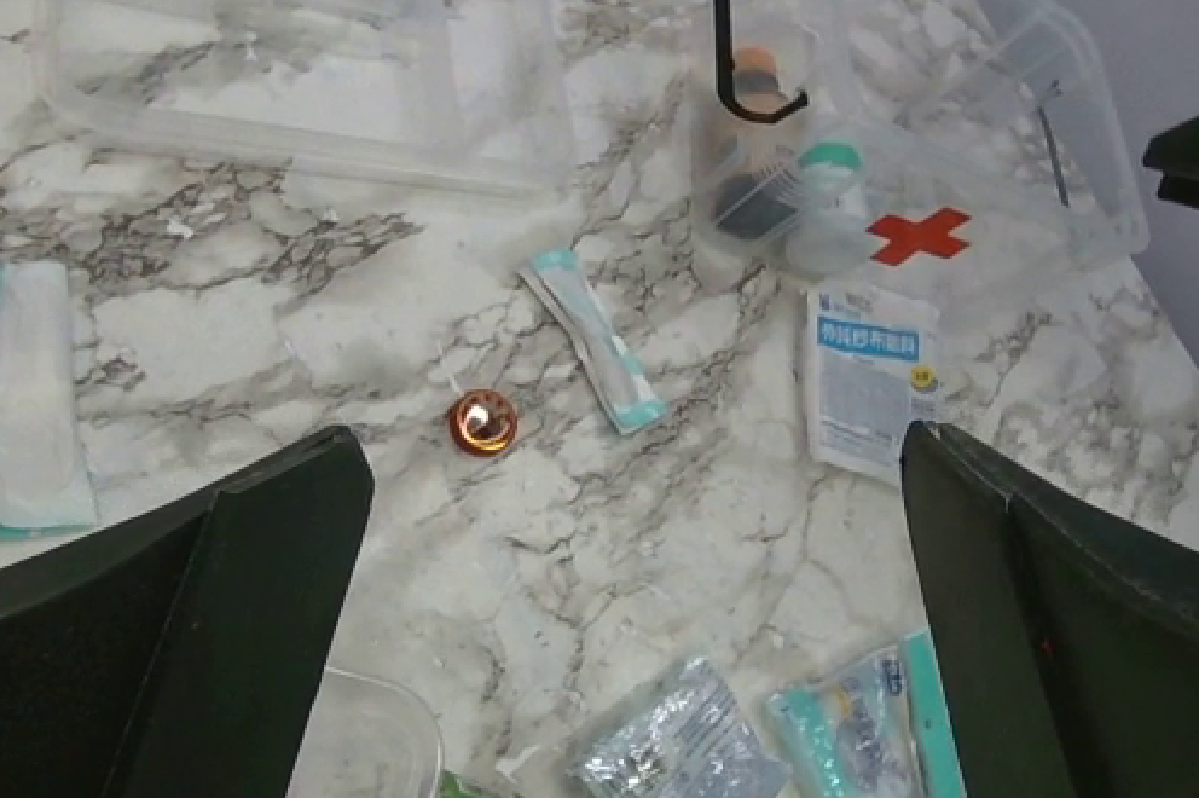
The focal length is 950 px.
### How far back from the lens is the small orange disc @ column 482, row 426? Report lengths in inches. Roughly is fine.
14

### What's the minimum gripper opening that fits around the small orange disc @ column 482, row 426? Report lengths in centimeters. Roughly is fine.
3

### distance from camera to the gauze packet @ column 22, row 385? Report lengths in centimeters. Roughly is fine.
29

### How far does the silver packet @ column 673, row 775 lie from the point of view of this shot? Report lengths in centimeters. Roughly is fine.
34

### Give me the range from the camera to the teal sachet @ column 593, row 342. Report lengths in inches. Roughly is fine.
16

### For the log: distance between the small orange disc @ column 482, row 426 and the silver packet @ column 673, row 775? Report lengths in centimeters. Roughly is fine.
15

